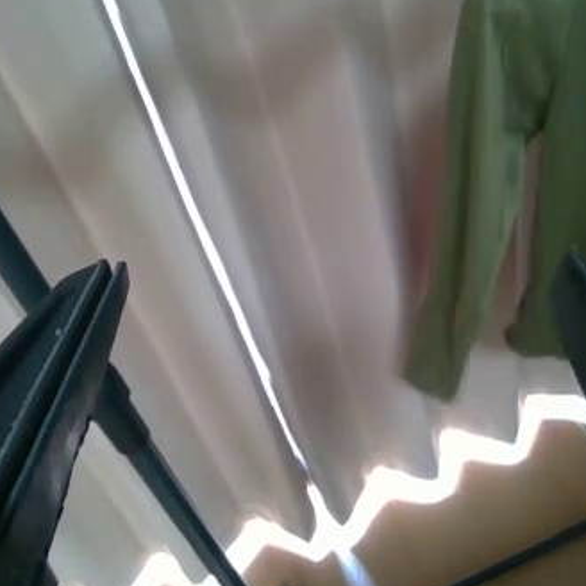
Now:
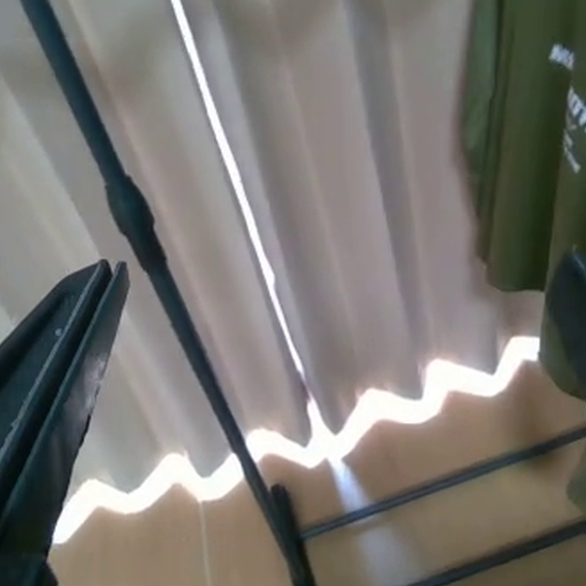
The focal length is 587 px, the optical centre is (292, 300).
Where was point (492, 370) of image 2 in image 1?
[512, 437]
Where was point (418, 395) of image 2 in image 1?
[433, 472]
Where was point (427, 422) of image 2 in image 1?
[445, 500]
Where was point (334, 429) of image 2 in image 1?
[341, 518]
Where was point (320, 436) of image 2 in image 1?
[325, 527]
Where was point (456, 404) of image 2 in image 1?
[474, 476]
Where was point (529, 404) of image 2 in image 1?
[553, 468]
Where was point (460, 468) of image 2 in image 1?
[483, 549]
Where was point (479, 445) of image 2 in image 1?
[502, 520]
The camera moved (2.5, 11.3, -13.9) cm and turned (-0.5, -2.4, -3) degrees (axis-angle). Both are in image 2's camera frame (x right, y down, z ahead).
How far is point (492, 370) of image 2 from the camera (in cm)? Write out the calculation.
Same point in image 1: (512, 437)
Lens distortion: small
With the camera's turn undone = (512, 437) rotated by (0.5, 2.4, 3) degrees = (532, 446)
Disparity in y = 446 − 370 = 76 px
Pixels from centre = 446 − 300 = 146 px
Depth = (focal length × move down − pixels from centre × move ahead) ÷ disparity = (587 × 11.3 − 146 × (-13.9)) ÷ 76 = (6633.1 − (-2029.4)) ÷ 76 = 8662.5 ÷ 76 = 114.0 cm
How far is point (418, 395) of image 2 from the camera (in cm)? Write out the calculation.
Same point in image 1: (433, 472)
Lens distortion: small
With the camera's turn undone = (433, 472) rotated by (0.5, 2.4, 3) degrees = (450, 476)
Disparity in y = 476 − 395 = 81 px
Pixels from centre = 476 − 300 = 176 px
Depth = (focal length × move down − pixels from centre × move ahead) ÷ disparity = (587 × 11.3 − 176 × (-13.9)) ÷ 81 = (6633.1 − (-2446.4)) ÷ 81 = 9079.5 ÷ 81 = 112.1 cm
